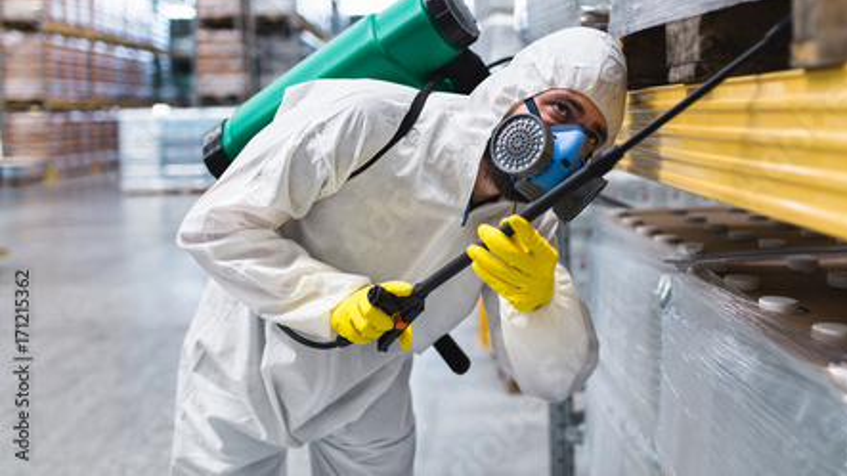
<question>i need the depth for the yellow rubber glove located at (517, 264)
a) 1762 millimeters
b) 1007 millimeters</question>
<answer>a)</answer>
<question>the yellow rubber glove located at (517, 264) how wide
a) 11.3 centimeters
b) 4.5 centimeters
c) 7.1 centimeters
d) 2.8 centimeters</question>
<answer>a)</answer>
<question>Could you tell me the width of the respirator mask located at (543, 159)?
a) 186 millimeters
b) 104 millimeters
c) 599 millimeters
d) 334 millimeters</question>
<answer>a)</answer>
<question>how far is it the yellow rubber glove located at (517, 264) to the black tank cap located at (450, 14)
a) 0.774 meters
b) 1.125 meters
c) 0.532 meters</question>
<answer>c)</answer>
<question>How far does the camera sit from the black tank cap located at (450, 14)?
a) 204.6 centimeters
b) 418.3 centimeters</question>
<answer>a)</answer>
